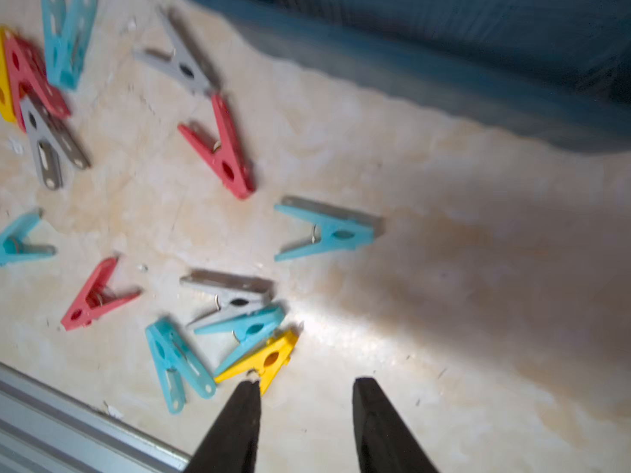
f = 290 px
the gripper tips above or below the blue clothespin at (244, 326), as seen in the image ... Below.
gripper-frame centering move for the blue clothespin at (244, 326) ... Left by 3.5 centimeters, then down by 3.0 centimeters.
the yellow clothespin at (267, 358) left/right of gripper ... Left.
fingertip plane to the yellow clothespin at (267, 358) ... 5.9 centimeters.
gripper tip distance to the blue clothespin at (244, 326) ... 8.1 centimeters.
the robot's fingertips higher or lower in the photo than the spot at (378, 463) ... Higher.
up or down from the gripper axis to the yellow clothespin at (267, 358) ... Down.
